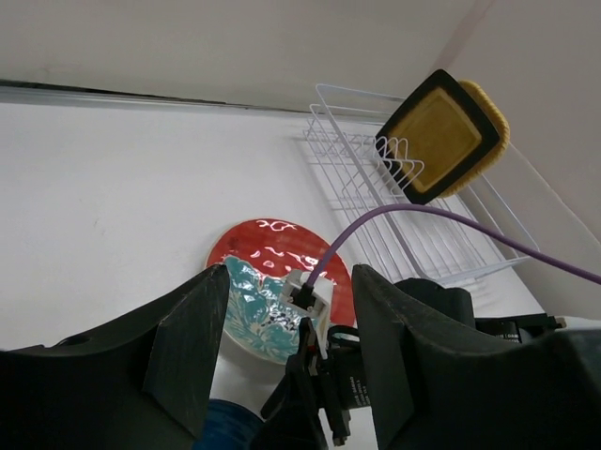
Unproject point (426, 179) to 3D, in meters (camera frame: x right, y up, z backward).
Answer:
(0.233, 0.096, -0.691)

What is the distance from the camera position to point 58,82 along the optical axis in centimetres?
54.7

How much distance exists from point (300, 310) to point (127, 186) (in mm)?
326

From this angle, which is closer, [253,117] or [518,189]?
[253,117]

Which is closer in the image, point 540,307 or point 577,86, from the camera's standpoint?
point 577,86

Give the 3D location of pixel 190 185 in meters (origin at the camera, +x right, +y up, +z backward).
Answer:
(-0.167, 0.067, -0.542)

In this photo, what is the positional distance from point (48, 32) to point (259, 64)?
1.058 feet

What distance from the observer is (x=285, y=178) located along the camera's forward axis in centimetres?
64.0

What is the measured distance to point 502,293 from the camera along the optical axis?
2.339ft

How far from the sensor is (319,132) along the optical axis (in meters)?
0.769

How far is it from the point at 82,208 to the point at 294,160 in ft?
1.177

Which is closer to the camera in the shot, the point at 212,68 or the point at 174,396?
the point at 174,396

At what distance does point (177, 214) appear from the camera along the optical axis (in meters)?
0.503

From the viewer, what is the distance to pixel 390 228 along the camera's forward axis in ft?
2.246

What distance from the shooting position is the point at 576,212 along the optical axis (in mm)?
708

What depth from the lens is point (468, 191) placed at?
882 millimetres

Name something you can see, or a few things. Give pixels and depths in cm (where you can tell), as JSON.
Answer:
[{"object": "square yellow plate", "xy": [440, 136], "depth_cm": 67.5}, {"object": "clear dish rack", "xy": [362, 179]}]

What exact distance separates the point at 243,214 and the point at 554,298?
0.667 metres
